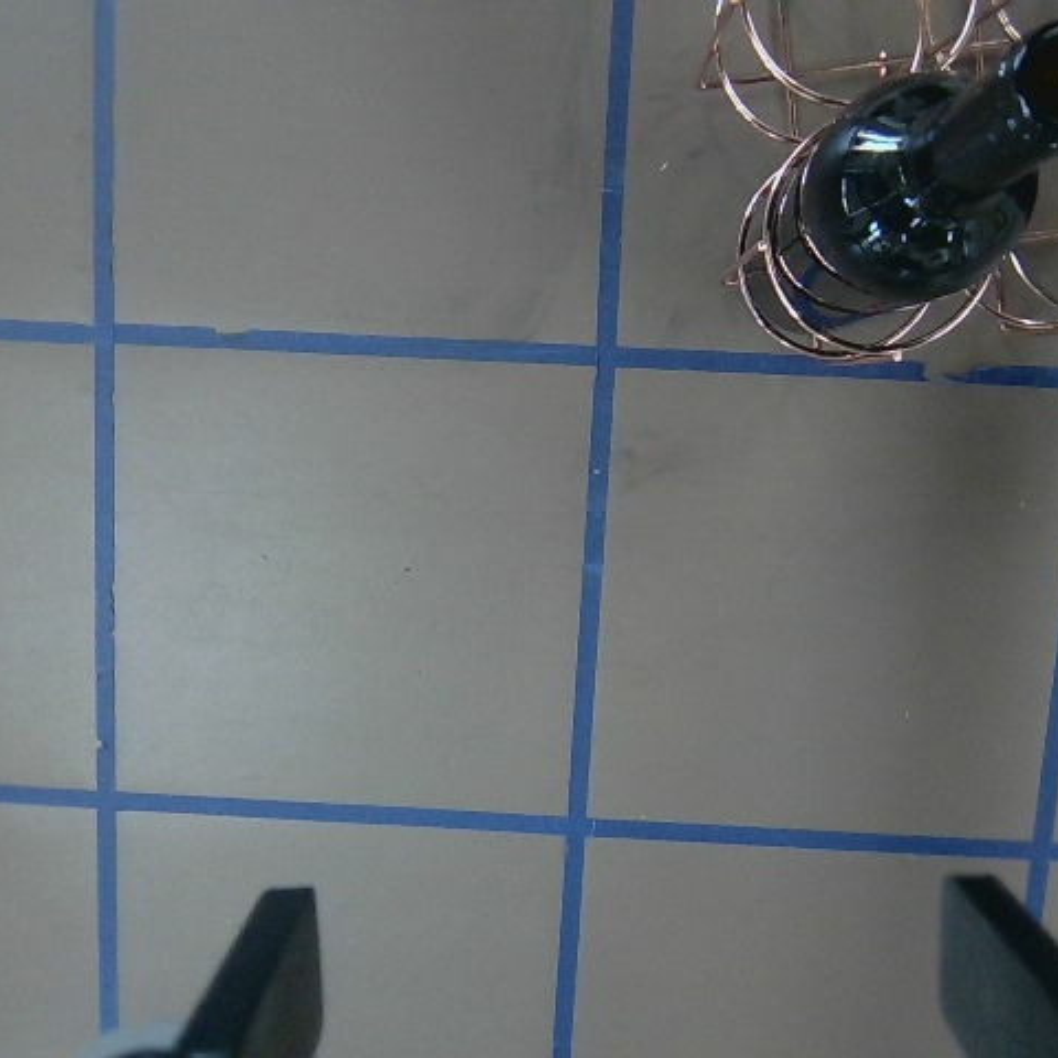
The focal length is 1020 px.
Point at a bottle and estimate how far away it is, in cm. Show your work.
Pixel: (918, 192)
Edge pixels: (881, 88), (1033, 201)
Apparent size = sqrt((1033 - 881)^2 + (201 - 88)^2) = 189 px
Real size: about 5.9 cm
Depth = focal length * real size / apparent size = 1020 * 5.9 / 189 = 31.8 cm
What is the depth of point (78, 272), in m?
0.493
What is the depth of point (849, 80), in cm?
47.2
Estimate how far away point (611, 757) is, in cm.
52.2
